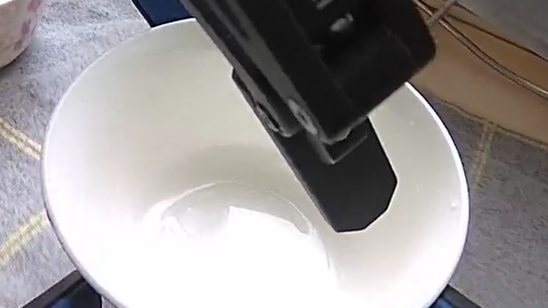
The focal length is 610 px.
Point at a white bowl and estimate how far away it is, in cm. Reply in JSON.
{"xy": [173, 201], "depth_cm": 16.2}
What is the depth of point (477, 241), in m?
0.269
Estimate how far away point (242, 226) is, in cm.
16.2
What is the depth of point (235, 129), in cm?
17.0
